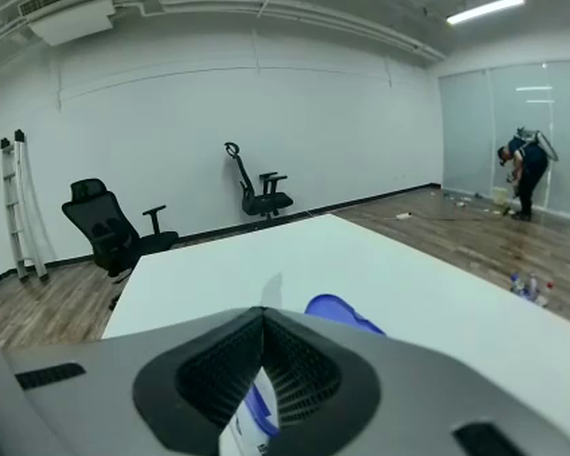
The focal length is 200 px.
How much larger is the depth of point x=338, y=148 than that of point x=108, y=261? Report lengths in feet.
5.5
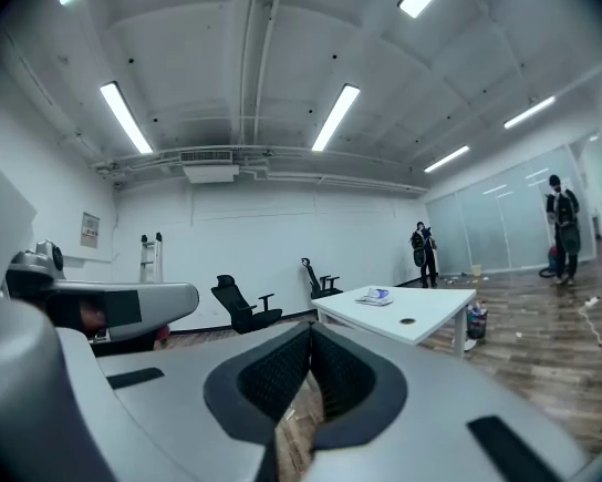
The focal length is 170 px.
How much larger is the depth of the pack at x=375, y=296 than that of the table at x=421, y=315? Report lengths in feet.
1.1
